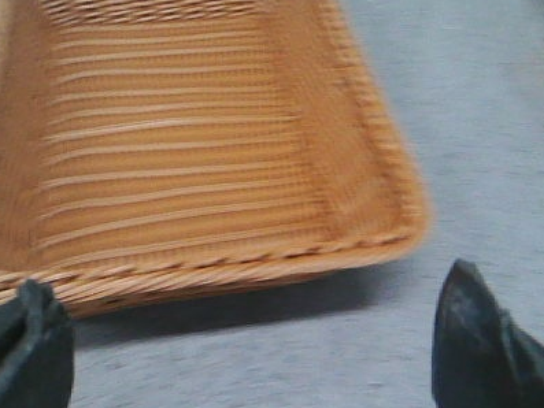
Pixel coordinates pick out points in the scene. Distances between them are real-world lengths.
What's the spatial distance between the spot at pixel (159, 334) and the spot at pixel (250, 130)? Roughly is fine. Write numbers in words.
six inches

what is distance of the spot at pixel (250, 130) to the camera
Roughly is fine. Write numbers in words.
eighteen inches

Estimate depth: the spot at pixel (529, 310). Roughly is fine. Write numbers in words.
sixteen inches

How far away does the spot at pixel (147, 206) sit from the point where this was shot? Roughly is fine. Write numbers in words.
sixteen inches

